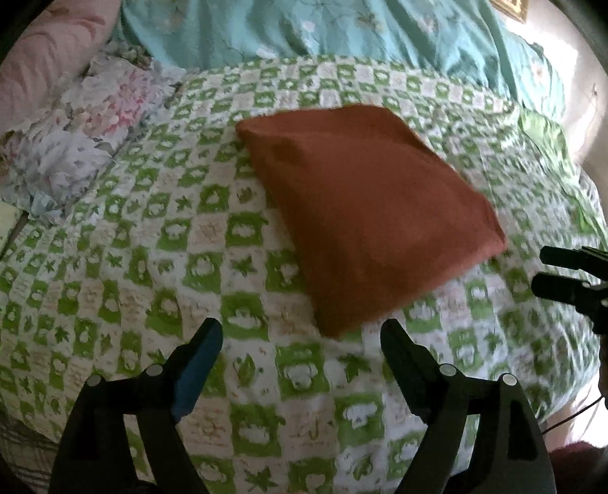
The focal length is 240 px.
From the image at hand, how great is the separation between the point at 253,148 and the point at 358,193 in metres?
0.135

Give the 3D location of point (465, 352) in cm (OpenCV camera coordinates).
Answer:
(14.9, 9.5, 16.7)

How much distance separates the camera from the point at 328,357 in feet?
0.551

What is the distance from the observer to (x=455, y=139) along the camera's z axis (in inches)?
14.40

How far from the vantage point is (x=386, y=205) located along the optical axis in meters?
0.210

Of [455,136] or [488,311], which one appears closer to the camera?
[488,311]

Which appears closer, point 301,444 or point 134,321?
point 301,444

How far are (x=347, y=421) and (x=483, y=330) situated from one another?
0.529ft

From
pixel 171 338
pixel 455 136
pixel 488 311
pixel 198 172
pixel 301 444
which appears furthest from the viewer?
pixel 455 136

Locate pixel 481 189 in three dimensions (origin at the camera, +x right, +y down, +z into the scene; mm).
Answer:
(280, -94, 295)

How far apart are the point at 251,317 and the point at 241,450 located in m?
0.110

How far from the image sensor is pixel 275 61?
0.396 meters

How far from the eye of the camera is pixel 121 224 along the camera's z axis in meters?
0.234

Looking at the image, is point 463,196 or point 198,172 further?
point 198,172

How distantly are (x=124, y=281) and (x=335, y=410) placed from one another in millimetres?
227

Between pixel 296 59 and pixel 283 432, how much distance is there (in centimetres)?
59.4

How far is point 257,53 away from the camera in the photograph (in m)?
0.393

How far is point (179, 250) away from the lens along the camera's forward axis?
217mm

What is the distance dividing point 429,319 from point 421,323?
11mm

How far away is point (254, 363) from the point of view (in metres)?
0.162

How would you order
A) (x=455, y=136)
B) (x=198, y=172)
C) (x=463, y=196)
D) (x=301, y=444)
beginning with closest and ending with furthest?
1. (x=301, y=444)
2. (x=463, y=196)
3. (x=198, y=172)
4. (x=455, y=136)

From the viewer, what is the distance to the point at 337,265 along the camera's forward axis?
18.2 centimetres

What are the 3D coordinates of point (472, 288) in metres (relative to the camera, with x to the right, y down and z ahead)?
(0.180, 0.042, 0.207)
